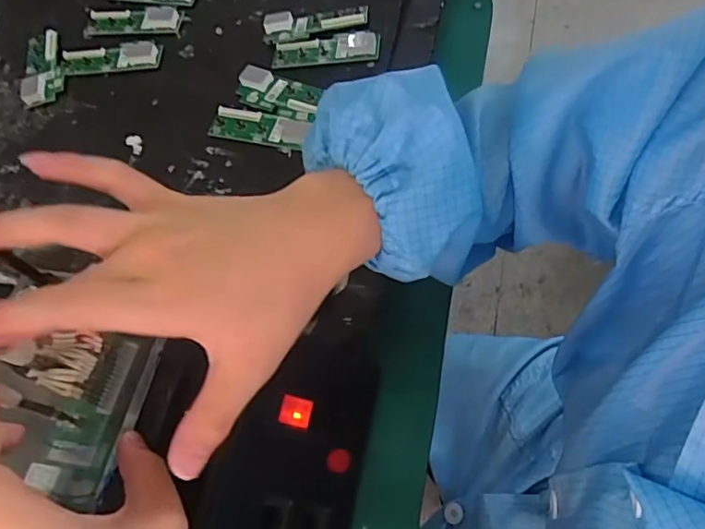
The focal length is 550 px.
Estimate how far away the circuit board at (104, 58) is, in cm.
54.5
